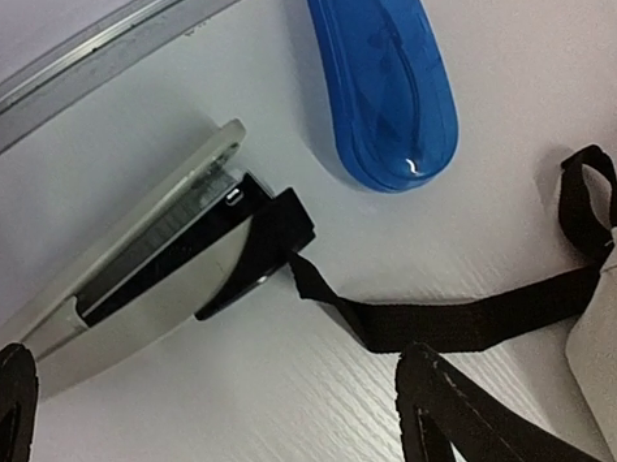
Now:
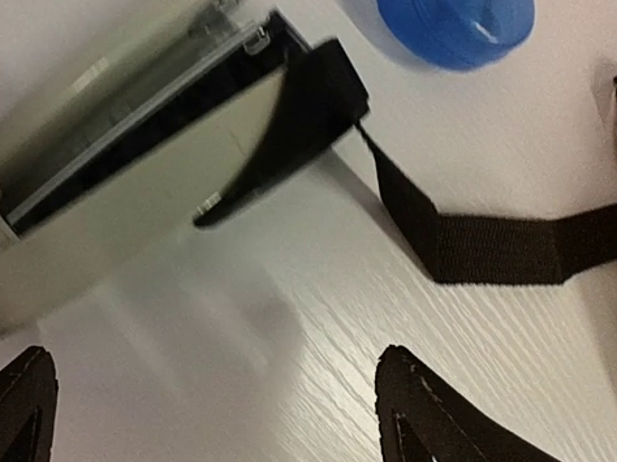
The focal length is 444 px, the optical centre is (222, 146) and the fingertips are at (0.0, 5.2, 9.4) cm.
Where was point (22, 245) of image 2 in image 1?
[90, 331]
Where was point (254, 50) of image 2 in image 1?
[232, 202]
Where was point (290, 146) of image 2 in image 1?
[254, 269]
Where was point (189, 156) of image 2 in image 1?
[190, 277]
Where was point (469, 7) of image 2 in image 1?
[398, 147]
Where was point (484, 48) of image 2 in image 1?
[409, 181]
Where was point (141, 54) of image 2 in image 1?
[160, 210]
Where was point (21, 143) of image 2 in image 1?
[89, 271]
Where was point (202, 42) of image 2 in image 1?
[201, 190]
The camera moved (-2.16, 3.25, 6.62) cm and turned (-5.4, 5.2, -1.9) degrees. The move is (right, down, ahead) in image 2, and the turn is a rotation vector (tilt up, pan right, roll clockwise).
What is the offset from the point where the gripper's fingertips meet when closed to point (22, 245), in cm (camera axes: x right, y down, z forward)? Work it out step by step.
In image 1: (90, 331)
Lens distortion: too large to triangulate
Estimated depth ≈ 9.6 cm
Right of the camera ≈ -4.7 cm
Down from the camera ≈ 2.3 cm
Offset = (right, down, depth) - fingertips = (-4.7, 2.3, 9.6) - (0.0, 5.2, 9.4) = (-4.7, -2.9, 0.2) cm
If I closed now, would that point be between the fingertips? no
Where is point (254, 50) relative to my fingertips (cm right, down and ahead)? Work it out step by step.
In image 1: (232, 202)
Lens distortion: small
Without the rotation = (232, 202) rotated by (5.4, -5.2, 1.9) degrees = (191, 160)
Parallax in y = 160 - 50 = 110 px
Pixels from centre = 160 - 146 = 14 px
Depth = (focal length · move down - pixels from centre · move ahead) / parallax = (444 · 3.25 - 14 · 6.62) / 110 = (1443 - 92.68) / 110 = 1350.32 / 110 = 12.3 cm
Right of the camera = (x - centre x) · depth / focal length = (254 - 222) · 12.3 / 444 = 0.9 cm
Down from the camera = (y - centre y) · depth / focal length = (50 - 146) · 12.3 / 444 = -2.7 cm
Offset = (right, down, depth) - fingertips = (0.9, -2.7, 12.3) - (0.0, 5.2, 9.4) = (0.9, -7.9, 2.9) cm
If I closed now, would that point be between the fingertips? no
